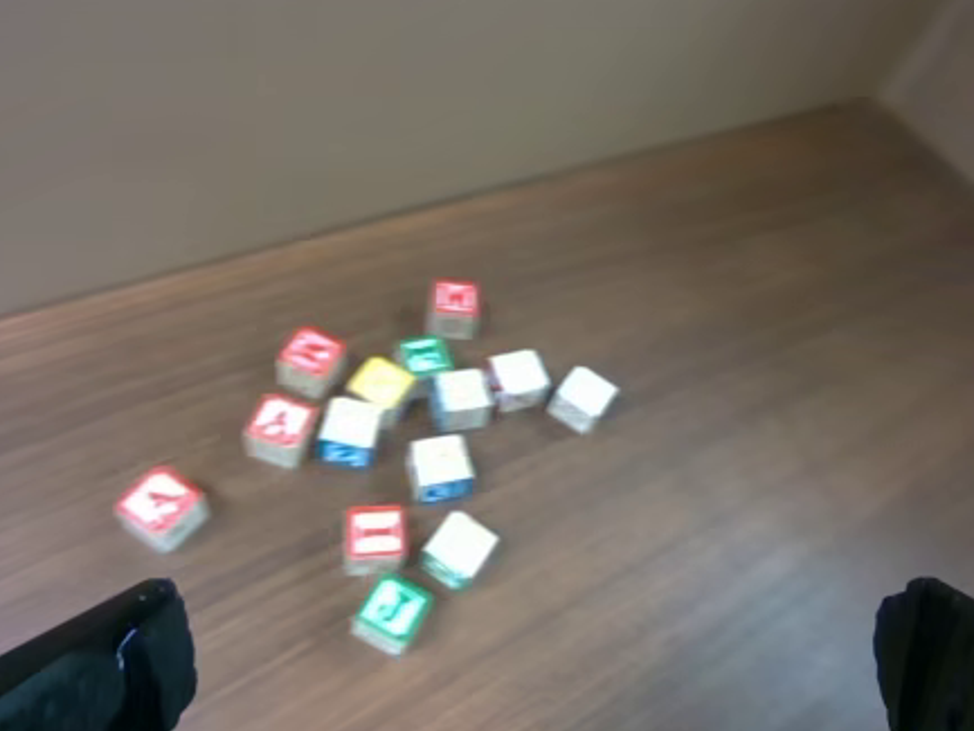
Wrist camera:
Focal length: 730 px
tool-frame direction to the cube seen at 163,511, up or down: down
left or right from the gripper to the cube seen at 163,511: left
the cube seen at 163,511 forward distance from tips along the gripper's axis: 24.4 cm
